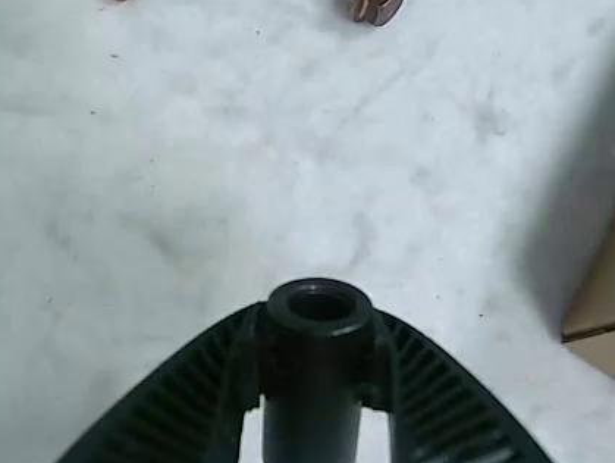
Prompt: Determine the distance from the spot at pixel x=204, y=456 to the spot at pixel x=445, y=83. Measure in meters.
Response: 0.156 m.

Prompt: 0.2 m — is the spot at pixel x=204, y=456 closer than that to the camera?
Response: Yes.

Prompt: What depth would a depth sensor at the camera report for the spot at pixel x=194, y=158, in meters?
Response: 0.196 m.

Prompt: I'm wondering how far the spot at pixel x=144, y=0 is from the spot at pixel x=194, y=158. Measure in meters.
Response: 0.054 m.

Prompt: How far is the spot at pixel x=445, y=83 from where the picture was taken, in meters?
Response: 0.213 m.

